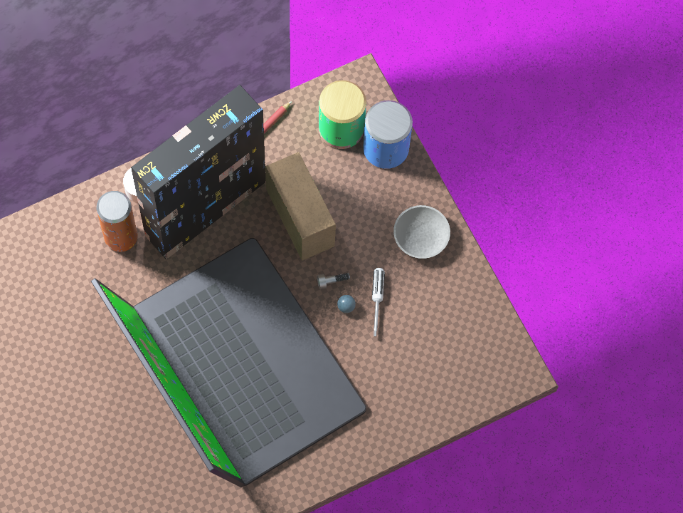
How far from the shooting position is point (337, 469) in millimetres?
2945

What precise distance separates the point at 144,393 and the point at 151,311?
12.9 centimetres

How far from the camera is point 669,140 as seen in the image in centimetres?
407.2

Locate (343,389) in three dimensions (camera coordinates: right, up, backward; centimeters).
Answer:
(0.3, -20.4, -297.7)

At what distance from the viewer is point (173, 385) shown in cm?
287.0

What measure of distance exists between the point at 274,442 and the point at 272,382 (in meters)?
0.094

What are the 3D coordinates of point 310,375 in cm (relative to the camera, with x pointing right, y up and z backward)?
(-4.8, -18.4, -298.3)

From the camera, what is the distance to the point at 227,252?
10.005 ft

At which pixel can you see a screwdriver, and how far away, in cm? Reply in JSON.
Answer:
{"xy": [378, 293], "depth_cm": 302.6}

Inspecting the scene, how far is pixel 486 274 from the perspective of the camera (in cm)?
305.9

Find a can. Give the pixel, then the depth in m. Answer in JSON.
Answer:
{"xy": [387, 134], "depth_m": 3.018}

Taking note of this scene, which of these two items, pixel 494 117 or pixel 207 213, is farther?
pixel 494 117

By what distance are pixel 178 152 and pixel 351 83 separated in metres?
0.364

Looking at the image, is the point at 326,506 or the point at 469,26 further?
the point at 469,26

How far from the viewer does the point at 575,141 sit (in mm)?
4067

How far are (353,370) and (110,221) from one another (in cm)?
44.0

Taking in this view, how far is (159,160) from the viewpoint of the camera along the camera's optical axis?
280.9 cm

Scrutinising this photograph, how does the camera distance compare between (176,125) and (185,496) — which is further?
(176,125)

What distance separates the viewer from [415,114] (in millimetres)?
4080
